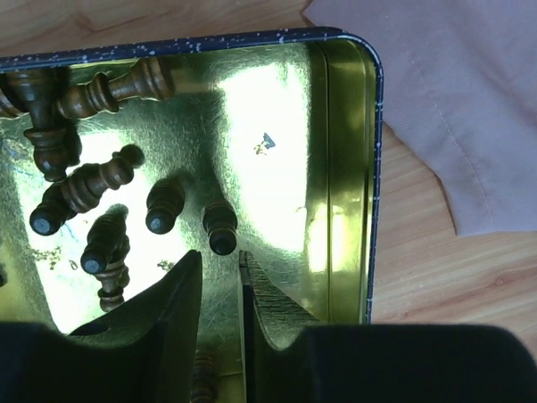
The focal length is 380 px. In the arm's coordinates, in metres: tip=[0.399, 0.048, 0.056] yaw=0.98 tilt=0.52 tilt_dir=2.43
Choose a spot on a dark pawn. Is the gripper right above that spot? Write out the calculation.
Dark pawn: pixel (166, 200)
Going straight down, the gripper lands at: (218, 256)
Offset right in the image ~ -0.021 m
Offset up in the image ~ 0.020 m
Image right, in the arm's axes = (cos(yaw), sin(yaw)) = (cos(0.98), sin(0.98)) = (0.557, 0.830)
Image up, in the arm's axes = (-sin(yaw), cos(yaw)) = (-0.830, 0.557)
Move = offset right * image right + offset up * image up = -0.021 * (0.557, 0.830) + 0.020 * (-0.830, 0.557) = (-0.028, -0.006) m
Target = tip + move = (0.399, 0.048) + (-0.028, -0.006) = (0.371, 0.042) m
Length of the move = sqrt((-0.028)**2 + (-0.006)**2) = 0.029 m
Lined up (within 0.02 m)? 0.029 >= 0.02, so no
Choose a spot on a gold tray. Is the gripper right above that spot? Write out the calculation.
Gold tray: pixel (268, 120)
Going straight down, the gripper lands at: (218, 256)
Offset right in the image ~ 0.021 m
Offset up in the image ~ 0.051 m
Image right, in the arm's axes = (cos(yaw), sin(yaw)) = (cos(0.98), sin(0.98)) = (0.557, 0.830)
Image up, in the arm's axes = (-sin(yaw), cos(yaw)) = (-0.830, 0.557)
Move = offset right * image right + offset up * image up = 0.021 * (0.557, 0.830) + 0.051 * (-0.830, 0.557) = (-0.031, 0.046) m
Target = tip + move = (0.399, 0.048) + (-0.031, 0.046) = (0.368, 0.094) m
Length of the move = sqrt((-0.031)**2 + 0.046**2) = 0.055 m
Lined up (within 0.02 m)? 0.055 >= 0.02, so no
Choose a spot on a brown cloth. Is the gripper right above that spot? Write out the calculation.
Brown cloth: pixel (499, 67)
Going straight down, the gripper lands at: (218, 256)
Offset right in the image ~ 0.106 m
Offset up in the image ~ 0.071 m
Image right, in the arm's axes = (cos(yaw), sin(yaw)) = (cos(0.98), sin(0.98)) = (0.557, 0.830)
Image up, in the arm's axes = (-sin(yaw), cos(yaw)) = (-0.830, 0.557)
Move = offset right * image right + offset up * image up = 0.106 * (0.557, 0.830) + 0.071 * (-0.830, 0.557) = (0.000, 0.128) m
Target = tip + move = (0.399, 0.048) + (0.000, 0.128) = (0.399, 0.176) m
Length of the move = sqrt(0.000**2 + 0.128**2) = 0.128 m
Lined up (within 0.02 m)? 0.128 >= 0.02, so no
